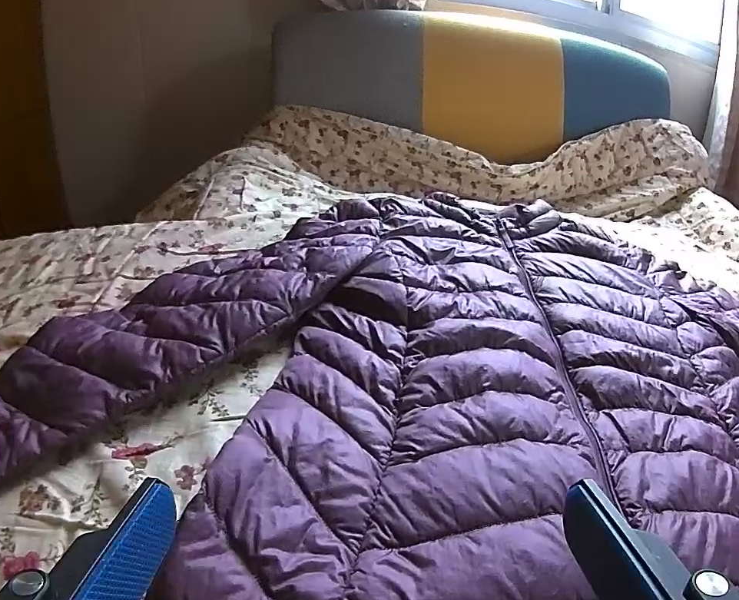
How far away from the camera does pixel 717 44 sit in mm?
1205

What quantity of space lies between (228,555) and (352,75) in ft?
3.736

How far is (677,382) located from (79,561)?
1.419 ft

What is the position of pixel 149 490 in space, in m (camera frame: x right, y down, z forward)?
(-0.052, 0.044, 0.096)

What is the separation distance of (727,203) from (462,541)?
1.211m

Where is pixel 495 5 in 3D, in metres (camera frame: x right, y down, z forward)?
(0.396, -0.955, 1.273)

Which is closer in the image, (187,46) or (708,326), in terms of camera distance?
(708,326)

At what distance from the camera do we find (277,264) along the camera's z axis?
43.2 cm

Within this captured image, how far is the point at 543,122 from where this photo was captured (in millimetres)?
1121

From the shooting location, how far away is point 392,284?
41.4cm

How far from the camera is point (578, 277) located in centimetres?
49.6

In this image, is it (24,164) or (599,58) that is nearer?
(599,58)

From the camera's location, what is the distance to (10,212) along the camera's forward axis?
4.127ft

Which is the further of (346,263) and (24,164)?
(24,164)

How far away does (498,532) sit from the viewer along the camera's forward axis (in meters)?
0.212

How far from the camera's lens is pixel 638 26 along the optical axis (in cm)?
124.7

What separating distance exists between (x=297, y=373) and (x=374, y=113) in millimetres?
949

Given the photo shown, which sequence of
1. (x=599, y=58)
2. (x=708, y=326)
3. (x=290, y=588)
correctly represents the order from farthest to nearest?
(x=599, y=58) > (x=708, y=326) > (x=290, y=588)

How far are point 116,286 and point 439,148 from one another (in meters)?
0.835

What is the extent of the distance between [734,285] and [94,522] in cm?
80.8

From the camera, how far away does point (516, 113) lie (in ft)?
3.649

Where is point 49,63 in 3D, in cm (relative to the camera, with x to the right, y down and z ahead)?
(-116.9, -92.0, 130.3)

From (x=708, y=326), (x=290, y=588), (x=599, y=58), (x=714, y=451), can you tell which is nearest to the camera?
(x=290, y=588)
